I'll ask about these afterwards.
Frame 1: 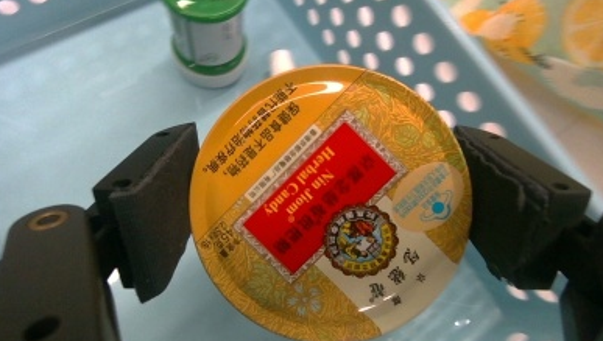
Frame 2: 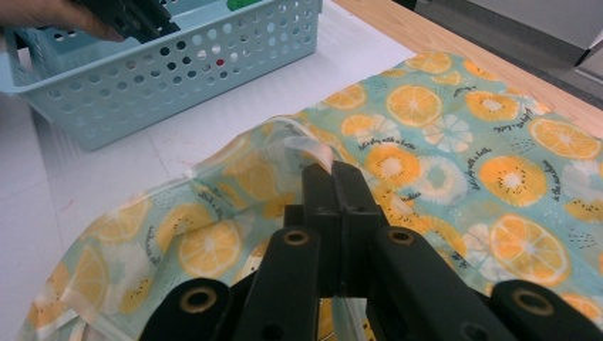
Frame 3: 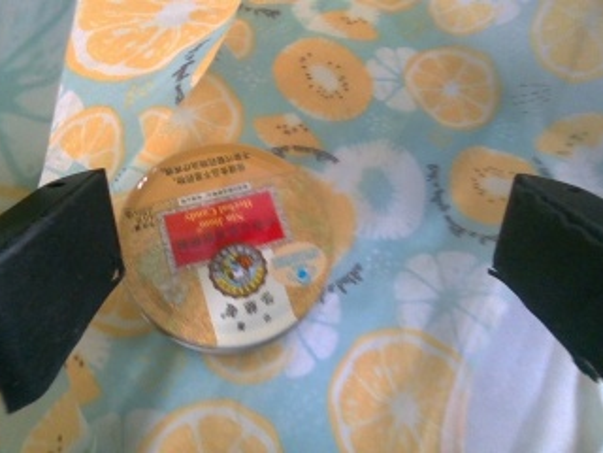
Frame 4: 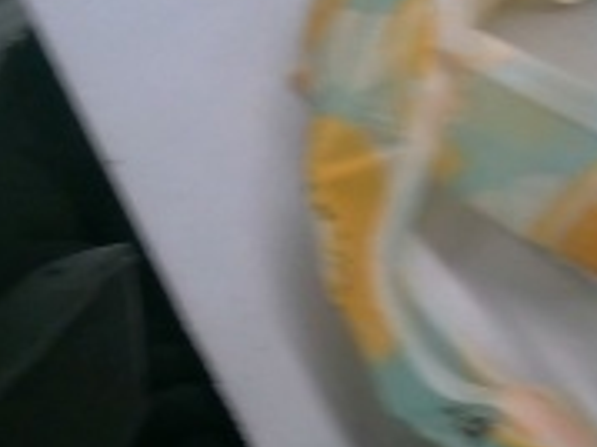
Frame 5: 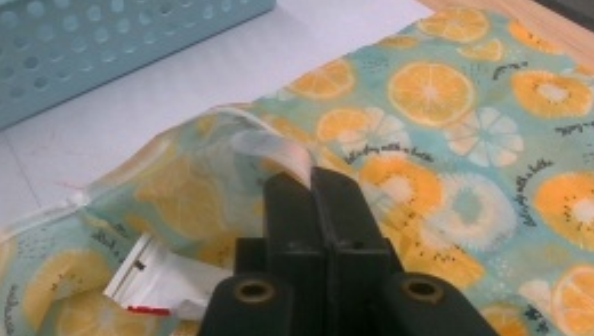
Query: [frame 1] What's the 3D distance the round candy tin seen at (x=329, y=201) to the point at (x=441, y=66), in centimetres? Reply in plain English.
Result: Looks like 9.1 cm.
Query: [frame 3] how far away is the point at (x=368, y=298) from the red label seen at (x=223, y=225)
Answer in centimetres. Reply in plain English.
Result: Around 6.3 cm, point to point.
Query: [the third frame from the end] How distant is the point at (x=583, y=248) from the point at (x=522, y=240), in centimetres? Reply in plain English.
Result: Straight line: 1.2 cm.
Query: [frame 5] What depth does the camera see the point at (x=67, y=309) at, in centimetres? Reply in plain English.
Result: Its depth is about 22.0 cm.
